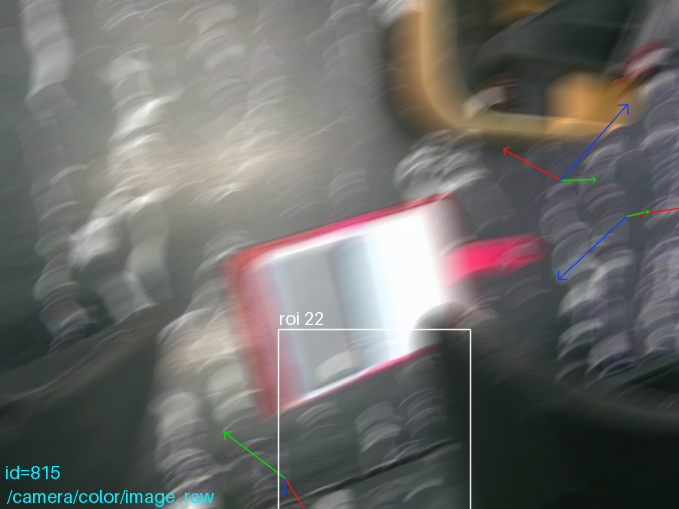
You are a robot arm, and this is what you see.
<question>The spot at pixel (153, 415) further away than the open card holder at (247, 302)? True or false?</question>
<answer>false</answer>
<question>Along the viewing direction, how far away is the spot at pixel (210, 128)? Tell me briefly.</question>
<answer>Looks like 264 mm.</answer>
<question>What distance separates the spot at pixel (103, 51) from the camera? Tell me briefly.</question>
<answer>About 237 mm.</answer>
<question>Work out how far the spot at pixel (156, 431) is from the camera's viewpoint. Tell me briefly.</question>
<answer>About 253 mm from the camera.</answer>
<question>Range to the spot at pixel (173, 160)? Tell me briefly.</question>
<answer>Approximately 255 mm.</answer>
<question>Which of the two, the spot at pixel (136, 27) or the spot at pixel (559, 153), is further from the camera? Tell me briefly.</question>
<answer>That's the spot at pixel (559, 153).</answer>
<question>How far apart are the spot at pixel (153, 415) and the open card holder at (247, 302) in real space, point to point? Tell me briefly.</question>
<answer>Around 144 mm.</answer>
